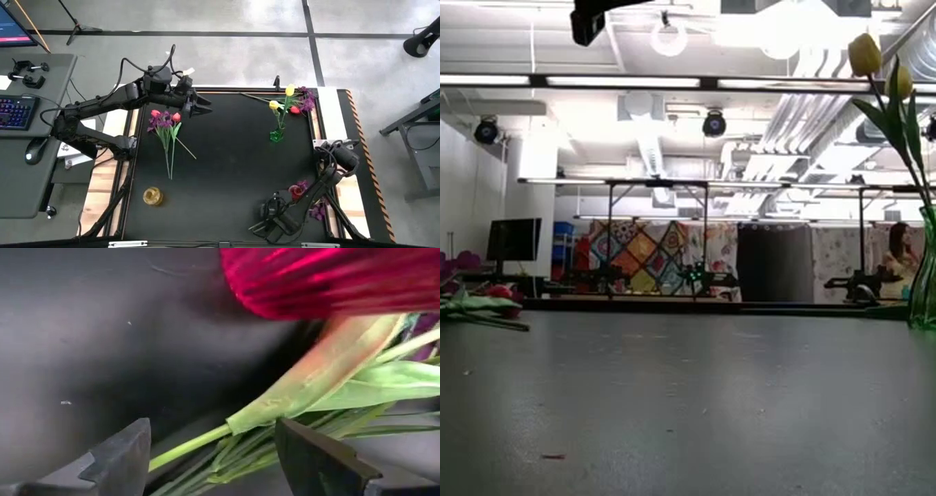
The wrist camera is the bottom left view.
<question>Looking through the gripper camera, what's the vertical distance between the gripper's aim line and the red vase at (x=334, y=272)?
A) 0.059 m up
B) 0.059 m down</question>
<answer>A</answer>
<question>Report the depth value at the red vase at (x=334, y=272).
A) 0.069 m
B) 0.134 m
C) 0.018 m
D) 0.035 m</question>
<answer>A</answer>
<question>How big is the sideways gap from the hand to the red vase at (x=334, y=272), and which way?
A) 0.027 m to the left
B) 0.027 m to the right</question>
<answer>B</answer>
